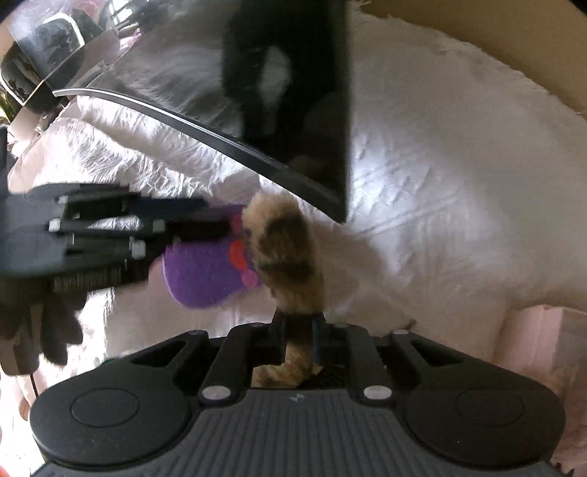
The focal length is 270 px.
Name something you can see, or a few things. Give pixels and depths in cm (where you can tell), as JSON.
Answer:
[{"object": "wooden board", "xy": [514, 33]}, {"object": "pouch", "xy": [206, 271], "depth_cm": 18.1}, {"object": "pink box", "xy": [542, 345]}]

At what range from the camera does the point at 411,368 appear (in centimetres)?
6.2

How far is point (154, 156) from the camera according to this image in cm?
23.0

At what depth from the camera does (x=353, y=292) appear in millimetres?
176

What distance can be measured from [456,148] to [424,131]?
21 millimetres

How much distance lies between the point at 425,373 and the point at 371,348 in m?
0.020

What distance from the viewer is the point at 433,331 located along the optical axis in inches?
6.13

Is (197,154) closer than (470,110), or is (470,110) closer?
(470,110)

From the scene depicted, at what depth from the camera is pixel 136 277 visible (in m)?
0.118

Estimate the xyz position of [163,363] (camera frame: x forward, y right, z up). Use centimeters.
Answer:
(6.6, -3.9, -3.5)

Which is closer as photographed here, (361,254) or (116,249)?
(116,249)

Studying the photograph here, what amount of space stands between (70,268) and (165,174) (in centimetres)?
14.8

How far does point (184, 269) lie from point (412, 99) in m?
0.186

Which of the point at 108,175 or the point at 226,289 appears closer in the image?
the point at 226,289

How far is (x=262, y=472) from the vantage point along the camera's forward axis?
3.2cm

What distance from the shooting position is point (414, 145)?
14.5 cm

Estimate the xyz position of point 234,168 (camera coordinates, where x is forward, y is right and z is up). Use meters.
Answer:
(0.214, -0.052, 0.061)

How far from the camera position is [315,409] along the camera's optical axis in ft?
0.162
